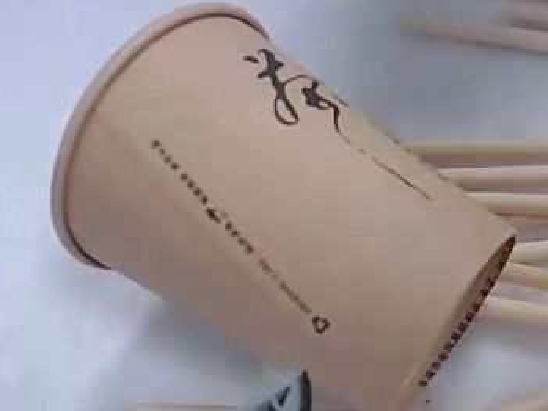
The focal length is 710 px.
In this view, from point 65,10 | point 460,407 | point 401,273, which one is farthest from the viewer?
point 65,10

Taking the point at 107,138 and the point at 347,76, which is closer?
the point at 107,138

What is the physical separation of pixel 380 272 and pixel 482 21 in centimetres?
11.1

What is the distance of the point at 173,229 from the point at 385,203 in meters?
0.039

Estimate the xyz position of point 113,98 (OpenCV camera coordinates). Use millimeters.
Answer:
(-29, -20, 136)

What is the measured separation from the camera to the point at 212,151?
13.0cm

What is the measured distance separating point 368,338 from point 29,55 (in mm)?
177

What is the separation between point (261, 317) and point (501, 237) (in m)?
0.045

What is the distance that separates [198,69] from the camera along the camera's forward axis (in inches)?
5.37

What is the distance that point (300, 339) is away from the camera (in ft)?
0.414

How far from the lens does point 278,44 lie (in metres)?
0.222

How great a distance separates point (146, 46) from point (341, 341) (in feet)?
0.217

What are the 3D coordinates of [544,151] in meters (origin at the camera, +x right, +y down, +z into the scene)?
(0.069, -0.014, 0.178)

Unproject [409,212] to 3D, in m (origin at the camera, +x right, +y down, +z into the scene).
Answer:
(0.024, 0.001, 0.123)

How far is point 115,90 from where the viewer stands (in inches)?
5.36

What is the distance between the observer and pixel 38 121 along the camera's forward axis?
23.7 cm

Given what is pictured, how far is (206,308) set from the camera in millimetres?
137

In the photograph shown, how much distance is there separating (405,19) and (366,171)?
0.097 meters

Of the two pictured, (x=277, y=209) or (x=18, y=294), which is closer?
(x=277, y=209)

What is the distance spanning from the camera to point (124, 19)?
244mm

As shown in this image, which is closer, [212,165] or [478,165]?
[212,165]

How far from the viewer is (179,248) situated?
0.132m

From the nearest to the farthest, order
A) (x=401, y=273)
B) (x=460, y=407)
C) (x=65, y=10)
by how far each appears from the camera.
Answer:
1. (x=401, y=273)
2. (x=460, y=407)
3. (x=65, y=10)
